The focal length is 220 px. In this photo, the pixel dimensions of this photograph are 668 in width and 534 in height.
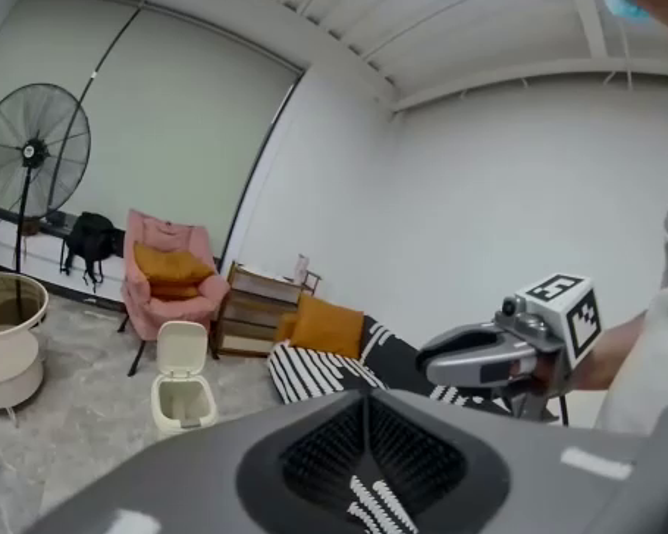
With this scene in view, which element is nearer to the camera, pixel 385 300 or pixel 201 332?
pixel 201 332

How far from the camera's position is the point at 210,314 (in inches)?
54.71

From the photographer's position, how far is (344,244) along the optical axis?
7.255 feet

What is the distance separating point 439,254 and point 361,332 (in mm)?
823

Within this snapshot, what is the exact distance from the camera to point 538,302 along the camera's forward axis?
0.17 meters

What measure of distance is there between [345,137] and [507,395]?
2375 millimetres

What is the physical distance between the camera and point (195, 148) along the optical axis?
169.7 cm

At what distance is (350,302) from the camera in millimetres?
2017

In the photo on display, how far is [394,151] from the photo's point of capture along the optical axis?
2129mm

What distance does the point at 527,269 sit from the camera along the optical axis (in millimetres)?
929

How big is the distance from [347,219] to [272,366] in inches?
58.94

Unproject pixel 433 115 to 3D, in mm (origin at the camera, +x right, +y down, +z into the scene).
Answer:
(924, -1494, 1804)

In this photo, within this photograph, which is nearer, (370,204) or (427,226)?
(427,226)

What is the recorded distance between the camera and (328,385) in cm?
107.7

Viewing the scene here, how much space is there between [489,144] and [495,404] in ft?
5.55

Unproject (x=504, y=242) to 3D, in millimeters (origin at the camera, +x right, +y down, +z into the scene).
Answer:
(979, -158, 1071)

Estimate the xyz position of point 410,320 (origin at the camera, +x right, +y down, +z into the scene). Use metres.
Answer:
(0.530, 0.372, 1.452)

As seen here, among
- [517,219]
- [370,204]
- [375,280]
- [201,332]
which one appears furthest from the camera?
[370,204]

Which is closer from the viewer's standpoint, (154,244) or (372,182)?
(154,244)

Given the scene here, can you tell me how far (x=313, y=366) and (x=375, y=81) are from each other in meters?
2.70

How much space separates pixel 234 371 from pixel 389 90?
305.4cm

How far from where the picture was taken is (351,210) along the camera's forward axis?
7.206ft

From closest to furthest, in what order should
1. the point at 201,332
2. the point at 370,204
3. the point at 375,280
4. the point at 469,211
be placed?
the point at 201,332
the point at 469,211
the point at 375,280
the point at 370,204
